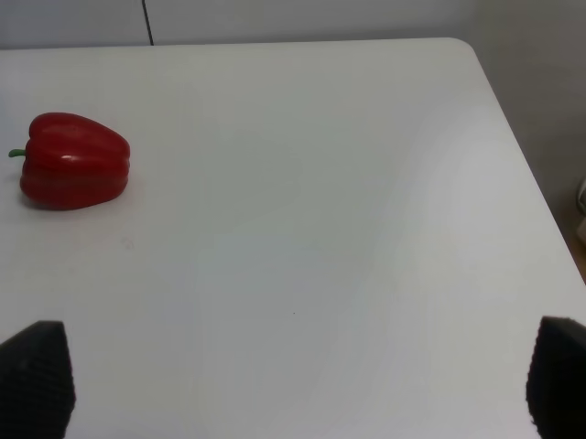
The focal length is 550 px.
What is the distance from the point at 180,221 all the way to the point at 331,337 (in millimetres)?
172

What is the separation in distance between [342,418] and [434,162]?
27.2 cm

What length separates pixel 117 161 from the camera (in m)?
0.476

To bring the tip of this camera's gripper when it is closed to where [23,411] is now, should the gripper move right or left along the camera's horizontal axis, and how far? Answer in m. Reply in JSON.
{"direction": "left", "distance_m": 0.052}

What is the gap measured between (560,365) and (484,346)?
31.8 centimetres

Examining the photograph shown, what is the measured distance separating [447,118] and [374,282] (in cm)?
22.6

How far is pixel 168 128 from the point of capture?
57.3 centimetres

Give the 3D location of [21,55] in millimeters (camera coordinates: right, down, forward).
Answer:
(-317, -198, 657)

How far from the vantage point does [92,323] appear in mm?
422

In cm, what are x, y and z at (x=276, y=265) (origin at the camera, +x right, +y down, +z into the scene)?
(-1.2, 3.6, 45.9)

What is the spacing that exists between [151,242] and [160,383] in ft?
0.427

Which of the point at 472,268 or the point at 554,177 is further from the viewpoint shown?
the point at 554,177

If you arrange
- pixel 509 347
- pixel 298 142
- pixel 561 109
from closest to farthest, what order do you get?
pixel 509 347 → pixel 298 142 → pixel 561 109

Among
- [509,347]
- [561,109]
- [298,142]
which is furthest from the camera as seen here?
[561,109]

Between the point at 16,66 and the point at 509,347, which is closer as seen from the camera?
the point at 509,347

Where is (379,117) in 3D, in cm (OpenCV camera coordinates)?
(9.4, -11.1, 58.3)

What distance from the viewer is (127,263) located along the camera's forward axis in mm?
460

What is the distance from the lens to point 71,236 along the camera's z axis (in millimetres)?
477

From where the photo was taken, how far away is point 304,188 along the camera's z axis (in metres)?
0.517

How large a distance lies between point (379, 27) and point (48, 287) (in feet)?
1.586

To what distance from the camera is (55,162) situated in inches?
17.58

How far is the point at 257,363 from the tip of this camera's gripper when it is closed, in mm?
293

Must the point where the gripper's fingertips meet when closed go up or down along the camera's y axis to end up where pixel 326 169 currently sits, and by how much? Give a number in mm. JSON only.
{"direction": "up", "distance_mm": 83}

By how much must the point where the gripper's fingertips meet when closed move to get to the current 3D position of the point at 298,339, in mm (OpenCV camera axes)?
(1, 57, 295)

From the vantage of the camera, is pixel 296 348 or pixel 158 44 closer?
pixel 296 348

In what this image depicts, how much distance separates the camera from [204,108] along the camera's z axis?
1.954 feet

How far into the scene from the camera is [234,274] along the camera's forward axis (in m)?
0.453
